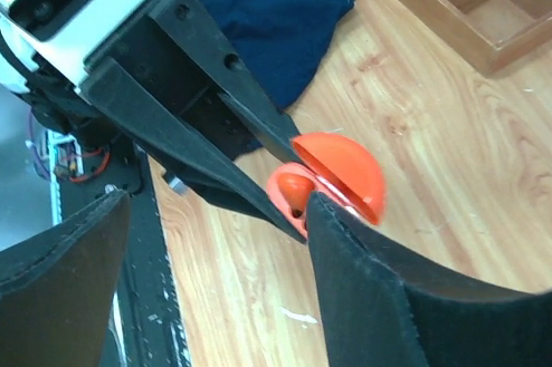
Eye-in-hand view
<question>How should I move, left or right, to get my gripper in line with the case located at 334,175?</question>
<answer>right</answer>
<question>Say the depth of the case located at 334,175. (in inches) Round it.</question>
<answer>6 inches</answer>
